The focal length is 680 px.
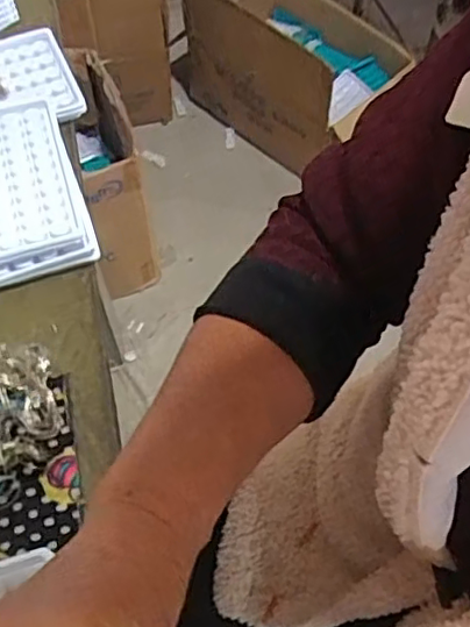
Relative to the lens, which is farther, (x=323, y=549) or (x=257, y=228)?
(x=257, y=228)

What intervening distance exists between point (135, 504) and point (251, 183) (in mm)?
1213

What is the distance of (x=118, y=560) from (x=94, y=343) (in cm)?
19.1

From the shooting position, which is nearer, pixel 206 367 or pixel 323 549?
pixel 206 367

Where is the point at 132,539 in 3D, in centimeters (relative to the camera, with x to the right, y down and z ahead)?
(-4.0, 8.9, 26.8)

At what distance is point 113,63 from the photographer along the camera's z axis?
4.529 feet

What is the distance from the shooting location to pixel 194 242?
137.3cm

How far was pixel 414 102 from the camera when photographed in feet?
1.013

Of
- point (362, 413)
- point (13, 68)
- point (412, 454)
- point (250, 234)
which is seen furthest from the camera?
point (250, 234)

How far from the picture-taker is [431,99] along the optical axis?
0.993 ft

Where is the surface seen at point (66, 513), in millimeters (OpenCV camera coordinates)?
(-89, 107, 365)

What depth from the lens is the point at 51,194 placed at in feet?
1.513

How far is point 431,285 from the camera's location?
28.6 cm

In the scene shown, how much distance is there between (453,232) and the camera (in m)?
0.262

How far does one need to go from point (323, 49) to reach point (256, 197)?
35.9cm

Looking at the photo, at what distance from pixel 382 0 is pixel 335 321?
1.388 metres

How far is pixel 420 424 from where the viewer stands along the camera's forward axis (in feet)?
0.845

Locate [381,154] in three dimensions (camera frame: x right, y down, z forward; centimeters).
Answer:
(6.9, -7.4, 32.1)

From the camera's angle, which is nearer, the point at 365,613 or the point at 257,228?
the point at 365,613

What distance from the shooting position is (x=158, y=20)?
1.415 metres

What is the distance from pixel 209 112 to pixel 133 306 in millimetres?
492

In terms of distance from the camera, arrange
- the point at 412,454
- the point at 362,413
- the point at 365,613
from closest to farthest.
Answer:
the point at 412,454 < the point at 365,613 < the point at 362,413

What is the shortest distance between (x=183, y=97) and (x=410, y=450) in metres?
1.403
